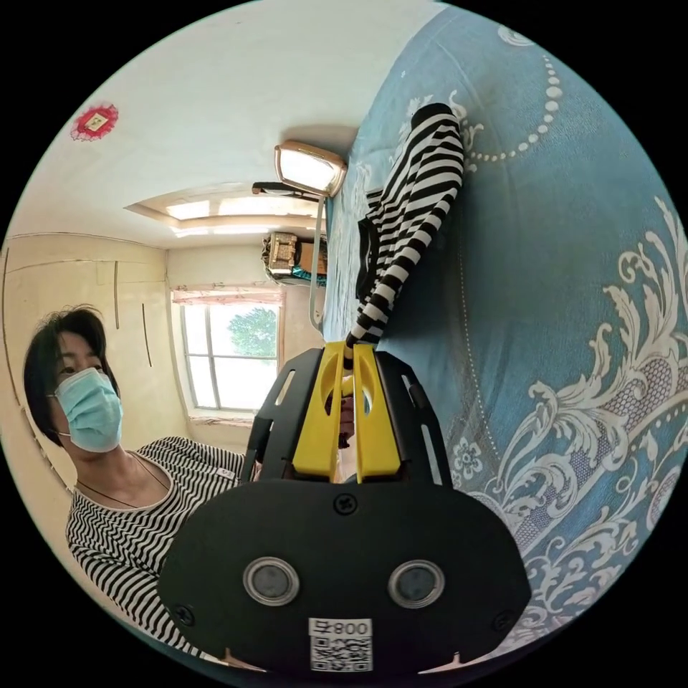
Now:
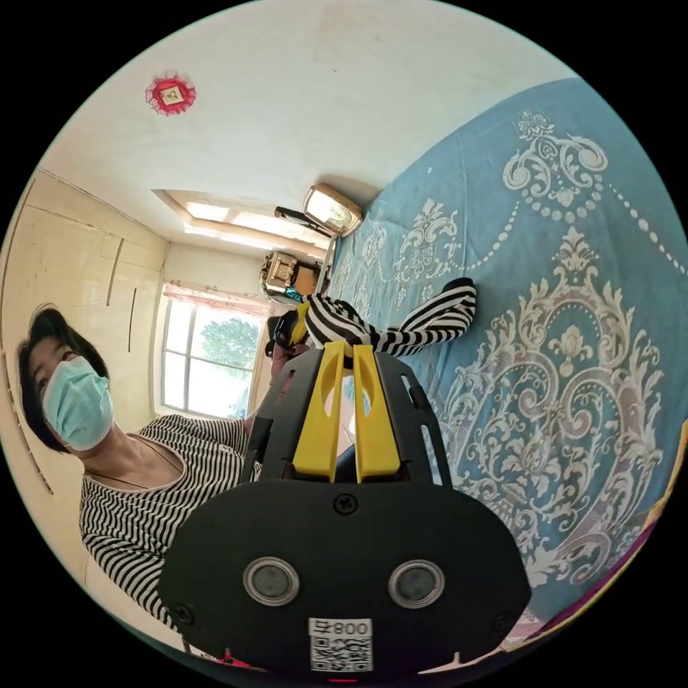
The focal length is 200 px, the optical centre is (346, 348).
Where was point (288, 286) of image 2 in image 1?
[293, 266]
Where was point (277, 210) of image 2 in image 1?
[255, 187]
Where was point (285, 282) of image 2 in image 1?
[289, 262]
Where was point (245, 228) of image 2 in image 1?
[233, 216]
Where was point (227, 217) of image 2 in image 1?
[211, 210]
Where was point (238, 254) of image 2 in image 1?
[237, 244]
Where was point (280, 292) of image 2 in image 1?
[286, 273]
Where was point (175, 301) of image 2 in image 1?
[187, 305]
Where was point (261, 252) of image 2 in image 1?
[258, 237]
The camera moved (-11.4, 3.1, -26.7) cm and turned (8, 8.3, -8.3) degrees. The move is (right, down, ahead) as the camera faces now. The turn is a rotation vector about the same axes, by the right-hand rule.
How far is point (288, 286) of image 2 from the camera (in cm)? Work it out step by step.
Same point in image 1: (293, 266)
Lens distortion: small
Corrected for the turn = (293, 266) rotated by (-8, -8.3, 8.3) degrees = (275, 285)
Shift in x = 275 - 288 = -13 px
Pixels from centre = 275 - 346 = -71 px
Depth = (focal length × move right - pixels from centre × move ahead) / shift = (200 × (-11.4) - (-71) × (-26.7)) / (-13) = (-2280 - 1895.7) / (-13) = -4175.7 / (-13) = 321.2 cm
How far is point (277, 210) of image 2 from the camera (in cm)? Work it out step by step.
Same point in image 1: (255, 187)
Lens distortion: too large to triangulate
Depth ≈ 163.8 cm
